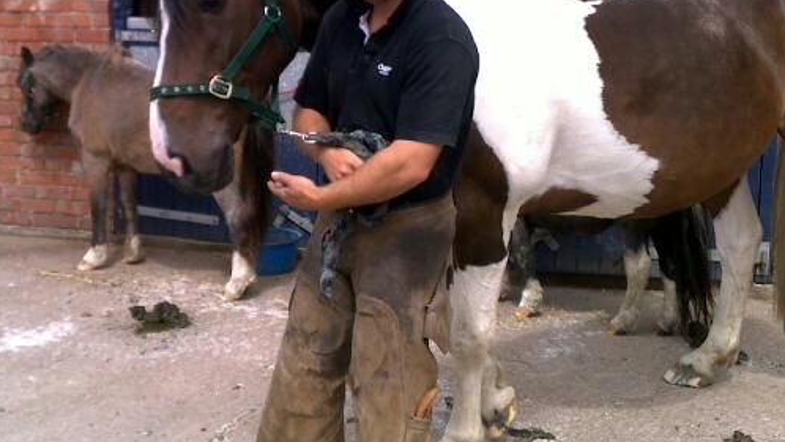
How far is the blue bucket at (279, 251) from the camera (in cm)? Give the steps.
Edges: (278, 227), (278, 275)
Real size ≈ 30.2 cm
Apparent size = 275 - 227 = 48 px
Focal length ≈ 930 px
Distance from the camera = focal length × real size / apparent size = 930 × 30.2 / 48 = 585.1 cm
